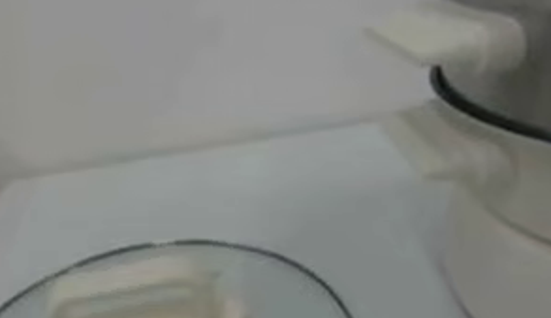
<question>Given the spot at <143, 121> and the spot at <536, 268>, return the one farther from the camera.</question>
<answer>The spot at <143, 121> is more distant.</answer>
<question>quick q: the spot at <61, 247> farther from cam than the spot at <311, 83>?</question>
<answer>No.</answer>
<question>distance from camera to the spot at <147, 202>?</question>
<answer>60.2cm from the camera.</answer>
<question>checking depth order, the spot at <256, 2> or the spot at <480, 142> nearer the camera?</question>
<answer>The spot at <480, 142>, by the look of it.</answer>
